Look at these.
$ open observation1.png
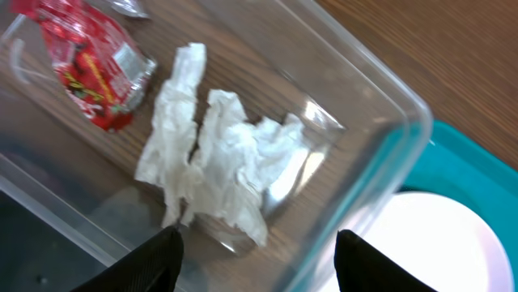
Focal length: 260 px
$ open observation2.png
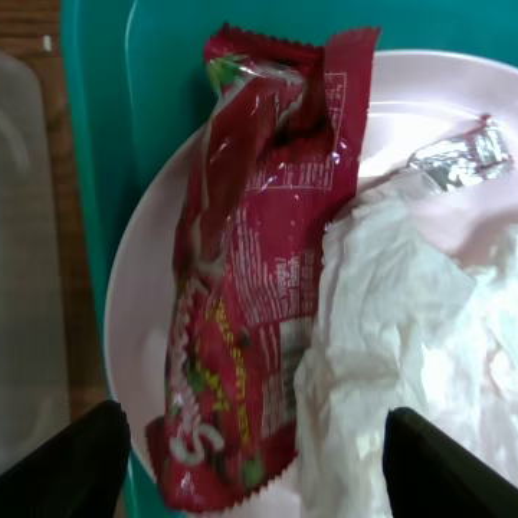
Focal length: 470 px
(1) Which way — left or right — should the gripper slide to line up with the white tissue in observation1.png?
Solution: left
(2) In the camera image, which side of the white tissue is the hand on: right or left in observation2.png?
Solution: left
